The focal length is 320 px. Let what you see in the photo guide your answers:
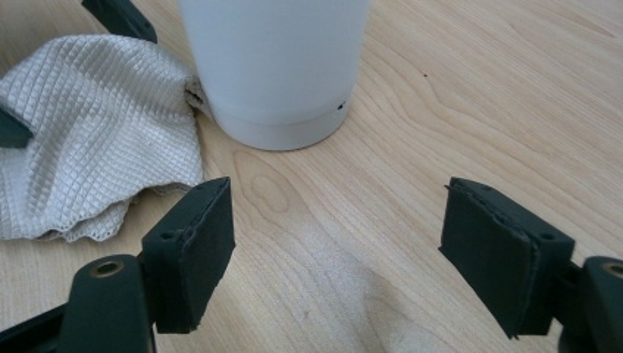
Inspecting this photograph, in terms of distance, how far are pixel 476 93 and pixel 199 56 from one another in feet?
0.544

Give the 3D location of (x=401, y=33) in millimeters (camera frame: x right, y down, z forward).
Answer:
(66, -104, 231)

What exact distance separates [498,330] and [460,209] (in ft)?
0.256

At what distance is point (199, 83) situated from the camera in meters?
0.166

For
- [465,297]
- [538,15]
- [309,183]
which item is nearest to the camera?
[465,297]

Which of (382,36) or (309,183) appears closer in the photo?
(309,183)

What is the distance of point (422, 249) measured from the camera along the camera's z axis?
14.7cm

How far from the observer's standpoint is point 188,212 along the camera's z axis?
75 mm

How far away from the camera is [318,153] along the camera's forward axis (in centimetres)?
17.3

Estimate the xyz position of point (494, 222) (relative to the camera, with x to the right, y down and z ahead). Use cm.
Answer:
(4.3, 1.1, 7.5)

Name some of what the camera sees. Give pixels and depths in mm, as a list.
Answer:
- container [275, 66]: 129 mm
- cloth [94, 124]: 152 mm

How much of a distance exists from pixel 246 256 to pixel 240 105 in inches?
2.72

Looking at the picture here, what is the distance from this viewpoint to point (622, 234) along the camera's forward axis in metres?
0.154

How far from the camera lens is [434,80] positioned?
0.677 feet

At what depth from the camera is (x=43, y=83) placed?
139mm

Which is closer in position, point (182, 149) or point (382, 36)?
point (182, 149)

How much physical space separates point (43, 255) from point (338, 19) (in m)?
0.163

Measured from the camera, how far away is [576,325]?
0.200 ft
